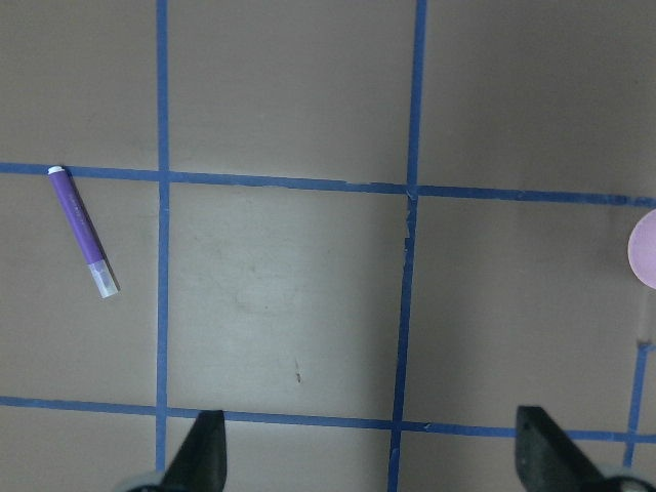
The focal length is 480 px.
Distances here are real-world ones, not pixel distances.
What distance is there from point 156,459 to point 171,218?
0.263 m

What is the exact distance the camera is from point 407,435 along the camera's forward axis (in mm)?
509

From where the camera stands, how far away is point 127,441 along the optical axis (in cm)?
51.3

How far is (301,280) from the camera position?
481mm

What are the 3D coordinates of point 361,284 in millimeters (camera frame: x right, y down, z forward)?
(25, 40, 481)

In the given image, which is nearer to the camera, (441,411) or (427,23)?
(427,23)

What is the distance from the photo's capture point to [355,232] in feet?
1.551

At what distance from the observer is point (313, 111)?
17.87 inches

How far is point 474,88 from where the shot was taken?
44.9 cm

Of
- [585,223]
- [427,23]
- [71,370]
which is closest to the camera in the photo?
[427,23]

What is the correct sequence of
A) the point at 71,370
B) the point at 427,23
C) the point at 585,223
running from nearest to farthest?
the point at 427,23 → the point at 585,223 → the point at 71,370

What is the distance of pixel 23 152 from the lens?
46.3 centimetres

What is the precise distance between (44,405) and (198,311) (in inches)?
7.83

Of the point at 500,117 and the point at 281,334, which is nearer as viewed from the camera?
the point at 500,117

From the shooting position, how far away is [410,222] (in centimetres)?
47.1

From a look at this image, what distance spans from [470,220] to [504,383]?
0.576 feet

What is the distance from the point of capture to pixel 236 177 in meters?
0.465

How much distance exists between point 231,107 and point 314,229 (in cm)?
14.0

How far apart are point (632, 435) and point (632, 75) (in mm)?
367

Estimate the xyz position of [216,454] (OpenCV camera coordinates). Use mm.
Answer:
(-31, 54, 123)

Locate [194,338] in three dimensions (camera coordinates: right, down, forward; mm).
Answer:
(-146, 97, 492)

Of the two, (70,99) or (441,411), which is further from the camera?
(441,411)

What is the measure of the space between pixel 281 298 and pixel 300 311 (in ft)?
0.077
